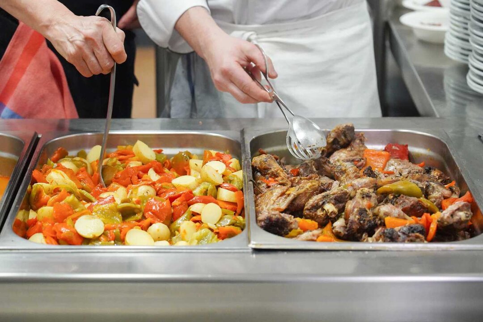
Is the width of the sliced potato at column 89, row 226 above 0.06 m?
A. No
B. Yes
A
In this picture, how far from the camera is the sliced potato at column 89, row 226?
A. 2.50 m
B. 1.16 m
C. 0.54 m
D. 0.25 m
B
Estimate how far from the lens the white ceramic bowl at column 428, row 24 is.
A. 3.30 m
B. 1.17 m
C. 1.97 m
D. 0.70 m
C
What's the biggest dimension of the grilled pepper piece at column 401, row 189?
A. 0.07 m
B. 0.04 m
A
